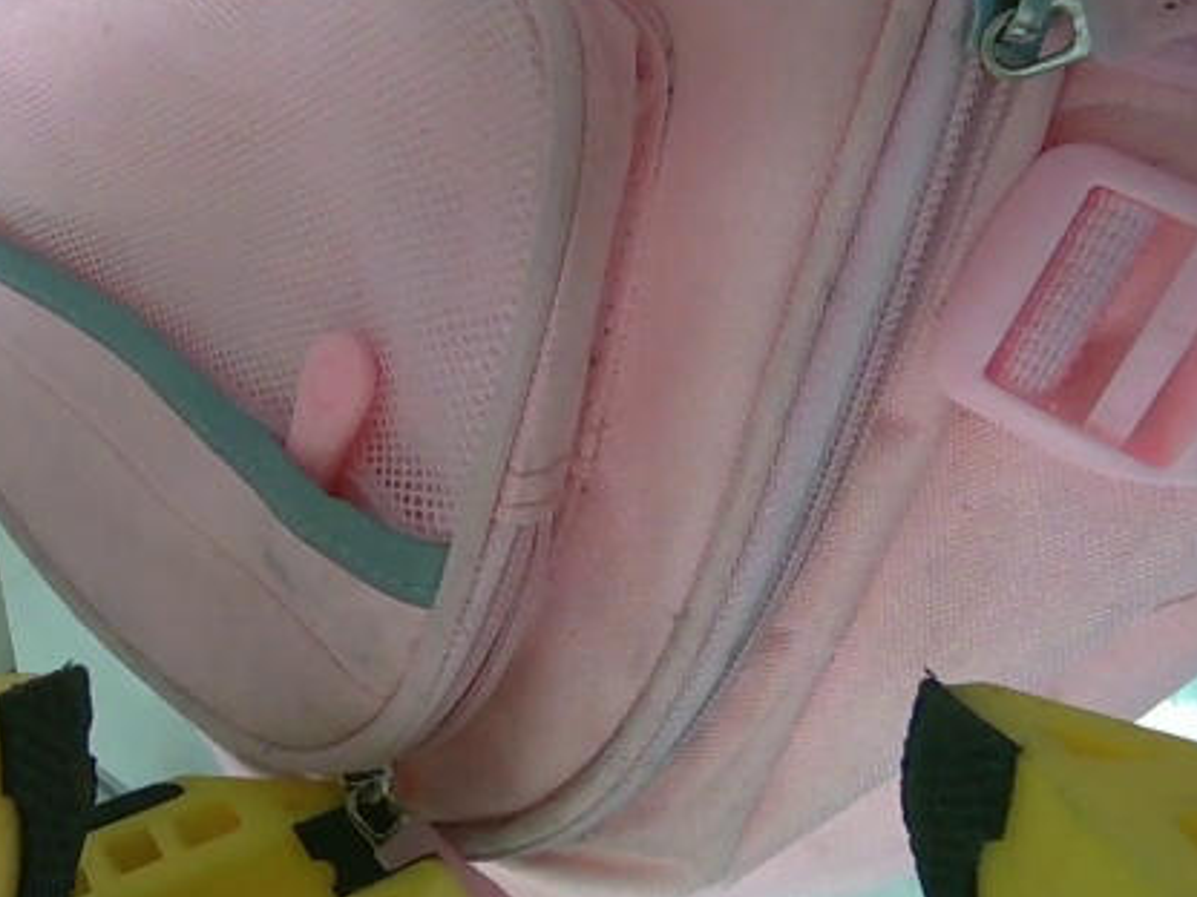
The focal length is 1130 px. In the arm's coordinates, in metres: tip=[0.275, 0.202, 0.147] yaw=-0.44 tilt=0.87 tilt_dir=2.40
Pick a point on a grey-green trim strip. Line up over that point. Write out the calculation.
Grey-green trim strip: pixel (404, 564)
Where the gripper would land: (1013, 472)
Gap right in the picture ≈ -0.069 m
Gap up in the picture ≈ -0.023 m
Picture right, in the arm's axes = (cos(yaw), sin(yaw)) = (cos(-0.44), sin(-0.44)) = (0.905, -0.426)
Picture up, in the arm's axes = (-sin(yaw), cos(yaw)) = (0.426, 0.905)
Move = gap right × picture right + gap up × picture up = -0.069 × (0.905, -0.426) + (-0.023) × (0.426, 0.905) = (-0.072, 0.009) m
New position = tip + move = (0.275, 0.202) + (-0.072, 0.009) = (0.203, 0.211) m
Distance to move = √((-0.072)² + 0.009²) = 0.073 m
Lined up already (within 0.02 m)? 0.073 ≥ 0.02, so no
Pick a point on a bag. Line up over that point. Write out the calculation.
Bag: pixel (556, 311)
Where the gripper would land: (1013, 472)
Gap right in the picture ≈ -0.046 m
Gap up in the picture ≈ 0.022 m
Picture right, in the arm's axes = (cos(yaw), sin(yaw)) = (cos(-0.44), sin(-0.44)) = (0.905, -0.426)
Picture up, in the arm's axes = (-sin(yaw), cos(yaw)) = (0.426, 0.905)
Move = gap right × picture right + gap up × picture up = -0.046 × (0.905, -0.426) + 0.022 × (0.426, 0.905) = (-0.032, 0.040) m
New position = tip + move = (0.275, 0.202) + (-0.032, 0.040) = (0.243, 0.242) m
Distance to move = √((-0.032)² + 0.040²) = 0.051 m
Lined up already (within 0.02 m)? 0.051 ≥ 0.02, so no
